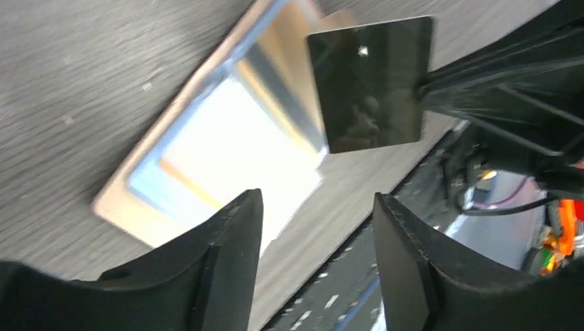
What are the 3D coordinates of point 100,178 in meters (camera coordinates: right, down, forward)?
(-0.081, 0.005, 0.179)

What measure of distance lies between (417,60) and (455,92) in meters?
0.025

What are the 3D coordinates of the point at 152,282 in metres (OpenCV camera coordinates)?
(-0.021, 0.018, 0.064)

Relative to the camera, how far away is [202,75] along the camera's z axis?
0.643 feet

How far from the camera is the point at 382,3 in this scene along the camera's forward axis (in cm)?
28.4

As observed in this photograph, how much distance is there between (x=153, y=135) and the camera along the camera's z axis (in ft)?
0.607

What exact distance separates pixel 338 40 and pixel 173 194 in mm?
105

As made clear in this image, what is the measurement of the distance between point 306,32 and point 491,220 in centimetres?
44.9

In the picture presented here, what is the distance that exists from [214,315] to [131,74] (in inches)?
4.97

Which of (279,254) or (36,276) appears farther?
(279,254)

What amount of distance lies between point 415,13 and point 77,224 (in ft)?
0.914

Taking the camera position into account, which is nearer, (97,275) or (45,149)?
(45,149)

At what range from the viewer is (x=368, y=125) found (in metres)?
0.199

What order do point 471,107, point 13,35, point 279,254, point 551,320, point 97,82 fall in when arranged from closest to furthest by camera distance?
point 551,320, point 13,35, point 97,82, point 471,107, point 279,254

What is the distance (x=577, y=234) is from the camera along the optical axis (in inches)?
34.98

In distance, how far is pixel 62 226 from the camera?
0.173 meters

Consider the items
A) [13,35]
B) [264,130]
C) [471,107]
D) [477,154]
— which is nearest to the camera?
[13,35]

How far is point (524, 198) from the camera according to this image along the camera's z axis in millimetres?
650

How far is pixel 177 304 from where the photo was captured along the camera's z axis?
6.5 centimetres

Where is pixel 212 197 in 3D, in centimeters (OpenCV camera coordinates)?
(-4.0, 1.6, 21.2)

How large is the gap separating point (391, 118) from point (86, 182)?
0.140 metres

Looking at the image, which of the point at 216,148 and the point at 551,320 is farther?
the point at 216,148

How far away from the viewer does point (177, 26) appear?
186 millimetres
